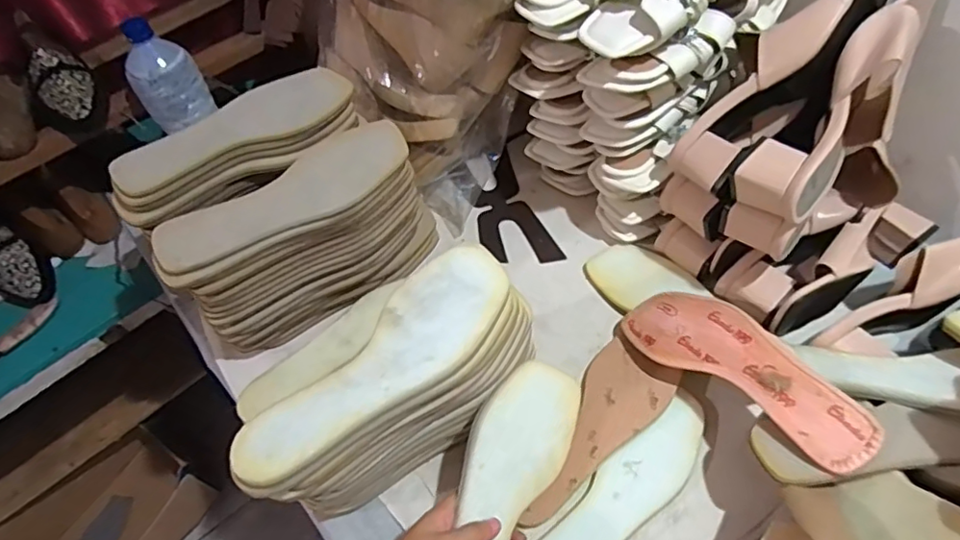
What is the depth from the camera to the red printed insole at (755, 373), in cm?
51.1
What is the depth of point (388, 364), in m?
0.421
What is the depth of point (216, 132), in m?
0.570
